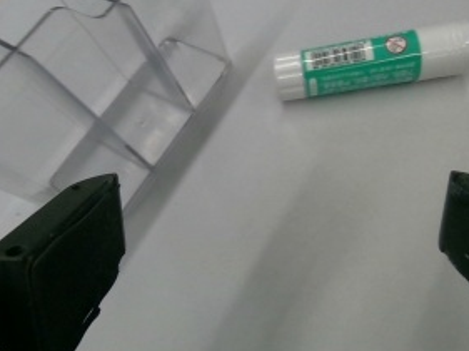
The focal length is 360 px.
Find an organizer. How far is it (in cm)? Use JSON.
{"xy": [45, 112], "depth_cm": 13.1}
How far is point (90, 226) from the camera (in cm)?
7.7
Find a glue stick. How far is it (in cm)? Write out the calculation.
Position in the image: (431, 52)
Endpoints: (372, 36), (380, 86)
Size in the image = sqrt((380 - 372)^2 + (86 - 36)^2) = 51 px
Physical size: about 2.5 cm
Distance from the camera = focal length * physical size / size in the image = 360 * 2.5 / 51 = 17.6 cm
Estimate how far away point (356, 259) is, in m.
0.162
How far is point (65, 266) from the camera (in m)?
0.068
